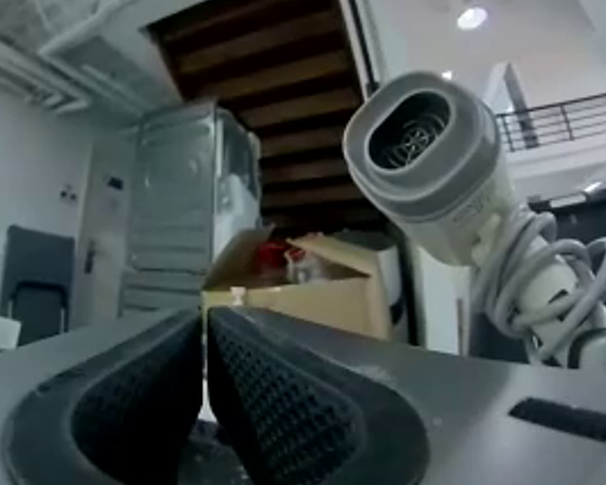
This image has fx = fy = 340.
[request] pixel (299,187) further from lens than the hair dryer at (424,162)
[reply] Yes.
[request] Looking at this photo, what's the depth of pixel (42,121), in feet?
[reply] 7.3
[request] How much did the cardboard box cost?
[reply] I can't tell the cardboard box's price from the photo.
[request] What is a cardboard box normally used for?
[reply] A cardboard box is normally used for storing or carrying things.
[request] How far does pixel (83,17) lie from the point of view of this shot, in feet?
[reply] 5.1
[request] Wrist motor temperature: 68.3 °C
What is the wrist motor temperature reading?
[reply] 68.3 °C
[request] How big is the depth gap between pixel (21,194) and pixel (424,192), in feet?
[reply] 6.4
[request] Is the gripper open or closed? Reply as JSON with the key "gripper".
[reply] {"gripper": "closed"}
